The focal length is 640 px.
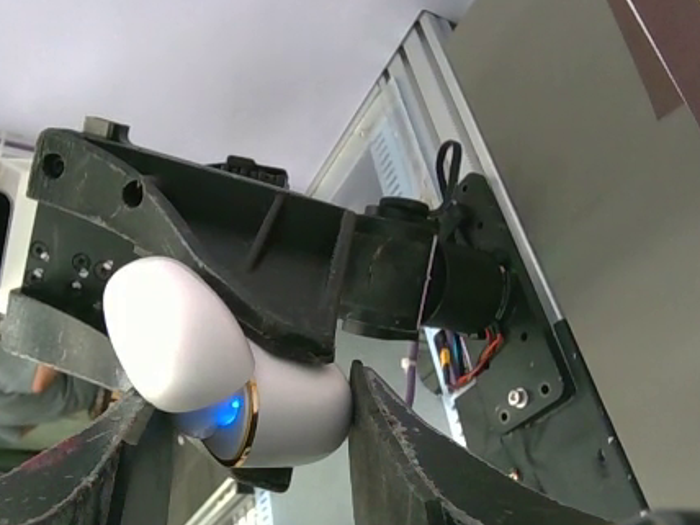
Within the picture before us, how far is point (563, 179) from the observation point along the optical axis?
1.489ft

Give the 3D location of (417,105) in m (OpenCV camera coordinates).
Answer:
(0.063, -0.149, 0.628)

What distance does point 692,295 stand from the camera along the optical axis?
36.0 cm

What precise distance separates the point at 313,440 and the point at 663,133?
0.345m

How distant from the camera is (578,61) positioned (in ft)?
1.514

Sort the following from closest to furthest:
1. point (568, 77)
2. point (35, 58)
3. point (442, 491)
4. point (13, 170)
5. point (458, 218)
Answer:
point (442, 491) → point (13, 170) → point (568, 77) → point (458, 218) → point (35, 58)

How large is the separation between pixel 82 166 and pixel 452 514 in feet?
0.512

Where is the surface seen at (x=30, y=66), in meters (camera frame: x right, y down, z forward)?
(-0.312, -0.193, 0.603)

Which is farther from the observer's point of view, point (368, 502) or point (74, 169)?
point (74, 169)

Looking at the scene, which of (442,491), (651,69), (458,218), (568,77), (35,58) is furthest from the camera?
(35,58)

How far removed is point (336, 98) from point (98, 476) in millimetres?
665

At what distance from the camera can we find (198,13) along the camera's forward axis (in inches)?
23.48

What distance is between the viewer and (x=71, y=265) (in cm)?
20.3

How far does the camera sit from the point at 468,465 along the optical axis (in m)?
0.091

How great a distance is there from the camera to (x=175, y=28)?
604mm

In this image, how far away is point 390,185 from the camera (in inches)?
25.70

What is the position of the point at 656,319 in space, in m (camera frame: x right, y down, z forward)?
(0.171, 0.033, 0.376)

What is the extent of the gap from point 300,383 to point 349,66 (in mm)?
599

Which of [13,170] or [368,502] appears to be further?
[13,170]

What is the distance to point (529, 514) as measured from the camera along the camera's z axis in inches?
2.75

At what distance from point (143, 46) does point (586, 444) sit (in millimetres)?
515

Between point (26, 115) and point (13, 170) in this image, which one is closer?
point (13, 170)

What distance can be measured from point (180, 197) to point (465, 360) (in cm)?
35.1
